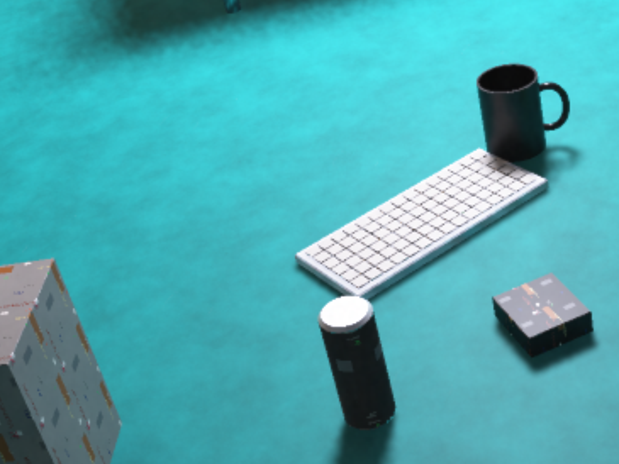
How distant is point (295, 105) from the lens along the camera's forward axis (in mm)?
1800

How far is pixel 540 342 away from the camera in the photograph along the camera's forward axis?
1214mm

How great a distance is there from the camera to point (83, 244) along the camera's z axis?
159.8 cm

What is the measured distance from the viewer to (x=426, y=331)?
1296 millimetres

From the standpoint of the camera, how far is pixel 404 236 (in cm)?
142.6

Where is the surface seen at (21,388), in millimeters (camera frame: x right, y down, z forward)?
(-245, 134, 1058)

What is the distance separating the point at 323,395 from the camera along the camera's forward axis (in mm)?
1247

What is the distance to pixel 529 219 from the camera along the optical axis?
1426 mm

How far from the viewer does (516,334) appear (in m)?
1.240

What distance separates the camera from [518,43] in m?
1.821
